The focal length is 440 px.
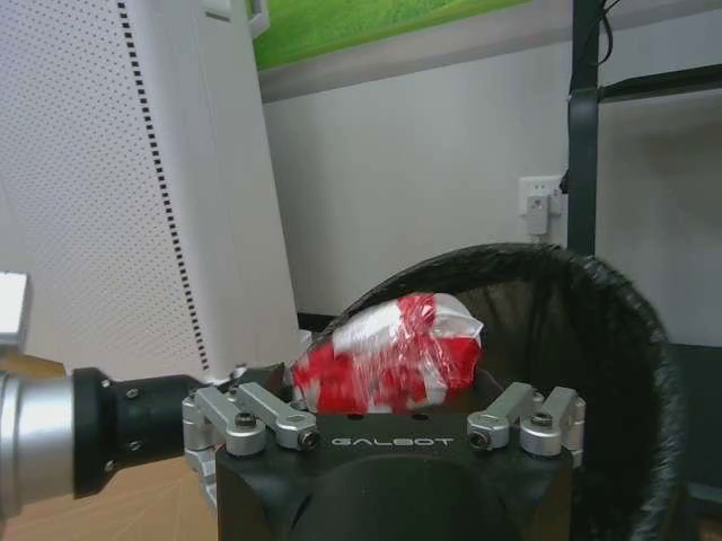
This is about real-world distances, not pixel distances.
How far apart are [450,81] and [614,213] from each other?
0.45 meters

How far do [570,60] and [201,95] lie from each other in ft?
2.33

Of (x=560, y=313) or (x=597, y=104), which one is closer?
(x=560, y=313)

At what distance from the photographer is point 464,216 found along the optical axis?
3.477ft

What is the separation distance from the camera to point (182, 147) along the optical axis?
75.6 cm

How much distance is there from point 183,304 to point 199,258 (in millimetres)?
95

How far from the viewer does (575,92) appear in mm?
685

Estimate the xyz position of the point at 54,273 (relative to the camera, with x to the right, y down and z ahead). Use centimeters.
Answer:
(-69.2, -0.1, 100.9)

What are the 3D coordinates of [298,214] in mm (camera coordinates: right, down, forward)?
(-167, -173, 1293)

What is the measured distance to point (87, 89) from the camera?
76.7 centimetres

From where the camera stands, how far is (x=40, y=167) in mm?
906

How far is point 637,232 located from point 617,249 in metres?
0.05

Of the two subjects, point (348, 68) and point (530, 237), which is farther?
point (348, 68)

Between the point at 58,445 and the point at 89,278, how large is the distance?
0.85 m

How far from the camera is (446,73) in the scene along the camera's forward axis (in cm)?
98.1

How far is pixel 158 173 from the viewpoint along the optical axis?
752 mm

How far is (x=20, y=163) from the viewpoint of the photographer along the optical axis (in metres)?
0.94

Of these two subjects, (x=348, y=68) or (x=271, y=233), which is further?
(x=348, y=68)

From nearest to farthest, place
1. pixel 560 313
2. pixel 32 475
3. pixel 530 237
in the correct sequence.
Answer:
pixel 32 475, pixel 560 313, pixel 530 237

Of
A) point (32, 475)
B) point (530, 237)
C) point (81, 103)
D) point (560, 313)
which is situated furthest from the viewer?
point (530, 237)

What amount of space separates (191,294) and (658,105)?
36.89 inches

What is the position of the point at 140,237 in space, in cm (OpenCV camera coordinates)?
(-40.1, -6.9, 82.1)

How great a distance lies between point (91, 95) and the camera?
767 millimetres
